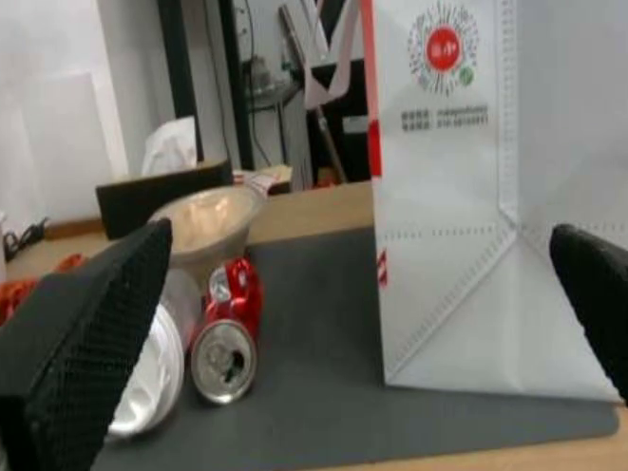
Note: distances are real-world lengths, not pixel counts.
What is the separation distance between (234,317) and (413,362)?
6.21 inches

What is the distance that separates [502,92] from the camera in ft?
0.923

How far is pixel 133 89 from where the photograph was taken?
3.095ft

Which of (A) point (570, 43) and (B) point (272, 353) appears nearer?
(A) point (570, 43)

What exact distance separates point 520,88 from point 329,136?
8.584 feet

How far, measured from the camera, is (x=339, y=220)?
27.74 inches

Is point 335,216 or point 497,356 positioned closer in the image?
point 497,356

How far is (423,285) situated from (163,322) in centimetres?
19.3

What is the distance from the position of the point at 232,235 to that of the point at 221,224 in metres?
0.151

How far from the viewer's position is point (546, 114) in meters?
0.275

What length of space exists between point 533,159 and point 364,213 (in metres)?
0.429

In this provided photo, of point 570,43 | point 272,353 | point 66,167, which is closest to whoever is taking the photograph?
point 570,43

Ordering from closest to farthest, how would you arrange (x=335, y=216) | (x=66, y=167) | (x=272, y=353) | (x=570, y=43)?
(x=570, y=43)
(x=272, y=353)
(x=335, y=216)
(x=66, y=167)

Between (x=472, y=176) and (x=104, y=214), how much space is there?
705mm

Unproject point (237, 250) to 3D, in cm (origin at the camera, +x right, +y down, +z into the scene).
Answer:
(-8.6, 1.2, 52.9)

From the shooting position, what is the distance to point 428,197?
0.309 meters

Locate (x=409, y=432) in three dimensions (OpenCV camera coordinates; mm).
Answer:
(64, 98, 308)

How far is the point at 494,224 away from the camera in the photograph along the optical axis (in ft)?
0.983

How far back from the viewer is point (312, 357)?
405 mm

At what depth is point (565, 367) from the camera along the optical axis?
30.2 cm

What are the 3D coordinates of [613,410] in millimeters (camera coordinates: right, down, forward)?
(186, 82, 284)

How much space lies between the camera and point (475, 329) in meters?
0.318
